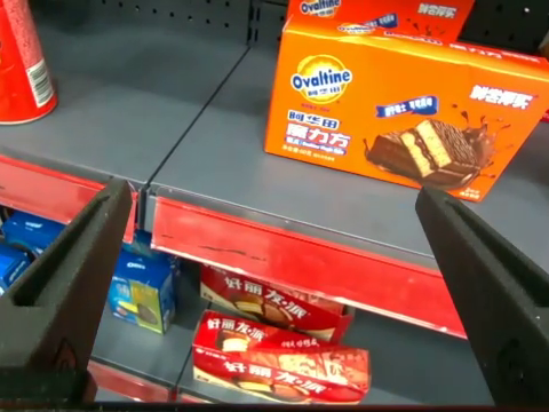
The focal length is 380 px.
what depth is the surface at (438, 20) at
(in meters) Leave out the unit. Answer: 0.400
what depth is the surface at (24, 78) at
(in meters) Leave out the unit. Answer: 0.289
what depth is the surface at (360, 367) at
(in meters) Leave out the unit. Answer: 0.547
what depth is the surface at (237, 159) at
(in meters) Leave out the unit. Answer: 0.316
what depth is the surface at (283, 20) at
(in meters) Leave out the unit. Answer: 0.467
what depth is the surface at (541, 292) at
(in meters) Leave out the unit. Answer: 0.084
